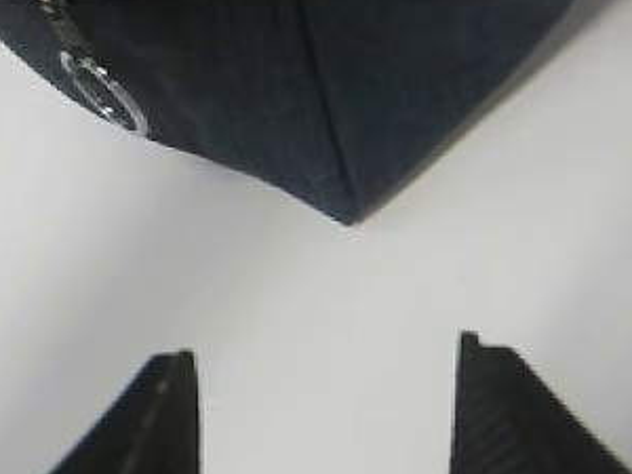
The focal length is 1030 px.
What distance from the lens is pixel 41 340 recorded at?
319 mm

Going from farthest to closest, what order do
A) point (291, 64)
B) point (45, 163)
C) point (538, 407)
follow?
point (45, 163)
point (291, 64)
point (538, 407)

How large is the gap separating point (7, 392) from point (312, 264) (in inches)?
3.90

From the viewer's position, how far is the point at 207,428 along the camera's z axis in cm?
29.2

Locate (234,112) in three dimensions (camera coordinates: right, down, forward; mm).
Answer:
(-21, -33, 269)

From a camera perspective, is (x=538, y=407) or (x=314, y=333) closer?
(x=538, y=407)

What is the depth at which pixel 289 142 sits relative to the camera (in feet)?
0.90

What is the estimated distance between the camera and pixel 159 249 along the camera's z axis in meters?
0.32

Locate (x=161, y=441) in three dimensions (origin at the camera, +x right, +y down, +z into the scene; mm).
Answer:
(-14, 19, 98)

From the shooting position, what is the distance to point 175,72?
26.1cm

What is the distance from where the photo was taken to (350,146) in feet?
0.91

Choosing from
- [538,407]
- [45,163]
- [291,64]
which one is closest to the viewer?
[538,407]

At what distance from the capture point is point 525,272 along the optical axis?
28.7 cm

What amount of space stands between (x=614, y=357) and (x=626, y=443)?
23 mm

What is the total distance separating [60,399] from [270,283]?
0.231 ft

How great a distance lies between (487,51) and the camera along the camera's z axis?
27.3cm

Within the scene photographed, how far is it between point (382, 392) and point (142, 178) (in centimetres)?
11.3

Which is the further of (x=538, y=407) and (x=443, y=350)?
(x=443, y=350)

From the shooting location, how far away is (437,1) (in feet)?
0.82

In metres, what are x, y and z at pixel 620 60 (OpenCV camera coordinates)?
(0.091, -0.053, 0.306)

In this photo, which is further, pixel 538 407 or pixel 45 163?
pixel 45 163

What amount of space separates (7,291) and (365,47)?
0.486 ft

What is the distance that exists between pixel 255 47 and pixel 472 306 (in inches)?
3.74
